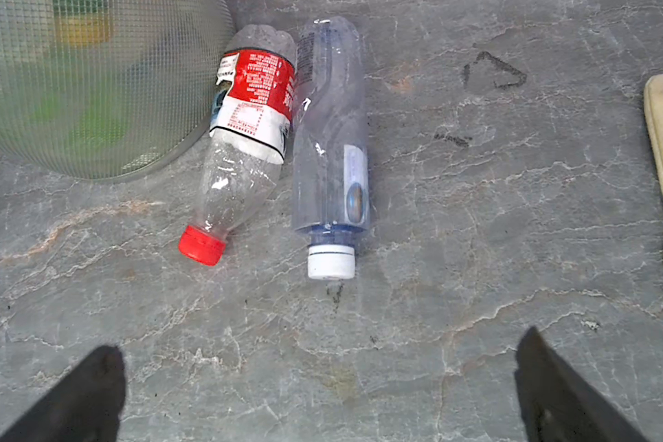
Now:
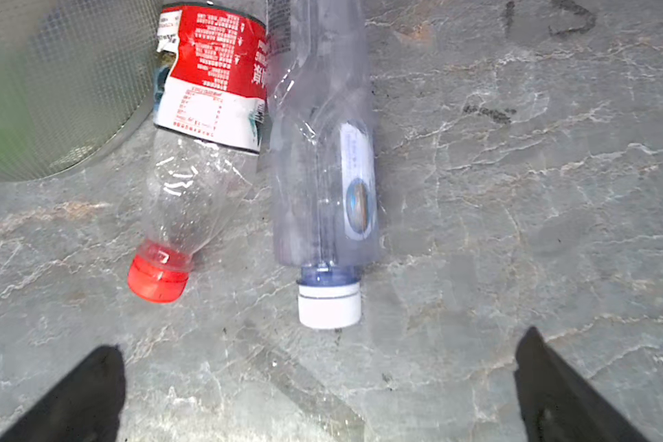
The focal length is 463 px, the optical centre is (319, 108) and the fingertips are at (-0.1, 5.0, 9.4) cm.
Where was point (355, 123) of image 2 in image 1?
[355, 143]
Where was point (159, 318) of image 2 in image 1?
[194, 291]
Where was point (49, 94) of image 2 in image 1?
[147, 97]
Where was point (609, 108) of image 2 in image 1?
[538, 137]
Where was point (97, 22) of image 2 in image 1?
[183, 56]
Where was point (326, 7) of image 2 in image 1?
[337, 55]
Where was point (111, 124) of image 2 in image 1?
[175, 136]
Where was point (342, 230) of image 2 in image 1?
[343, 218]
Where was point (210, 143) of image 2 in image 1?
[251, 141]
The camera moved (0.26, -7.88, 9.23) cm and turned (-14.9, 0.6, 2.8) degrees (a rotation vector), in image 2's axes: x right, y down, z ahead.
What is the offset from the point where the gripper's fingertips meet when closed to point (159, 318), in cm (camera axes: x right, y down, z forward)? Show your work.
Same point in image 1: (194, 291)
Lens distortion: small
Without the rotation = (194, 291) rotated by (14.9, -0.6, -2.8) degrees = (203, 168)
Shift in y = 168 − 318 = -150 px
Pixels from centre = 168 − 108 = 60 px
Depth = (focal length × move down − pixels from centre × move ahead) / shift = (463 × (-7.88) − 60 × 9.23) / (-150) = (-3648.44 − 553.8) / (-150) = -4202.24 / (-150) = 28.0 cm
Right of the camera ≈ -9.7 cm
Down from the camera ≈ 11.9 cm
From the fingertips = (right, down, depth) − fingertips = (-9.7, 11.9, 28.0) − (-0.1, 5.0, 9.4) = (-9.6, 6.9, 18.6) cm
Between the fingers? no
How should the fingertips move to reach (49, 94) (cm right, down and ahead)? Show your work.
Same point in image 1: (147, 97)
Lens distortion: small
Without the rotation = (147, 97) rotated by (14.9, -0.6, -2.8) degrees = (131, -18)
Shift in y = -18 − 94 = -112 px
Pixels from centre = -18 − 108 = -126 px
Depth = (focal length × move down − pixels from centre × move ahead) / shift = (463 × (-7.88) − (-126) × 9.23) / (-112) = (-3648.44 − (-1162.98)) / (-112) = -2485.46 / (-112) = 22.2 cm
Right of the camera = (x − centre x) × depth / focal length = (49 − 319) × 22.2 / 463 = -12.9 cm
Down from the camera = (y − centre y) × depth / focal length = (94 − 108) × 22.2 / 463 = -0.7 cm
From the fingertips = (right, down, depth) − fingertips = (-12.9, -0.7, 22.2) − (-0.1, 5.0, 9.4) = (-12.8, -5.7, 12.8) cm
Between the fingers? no
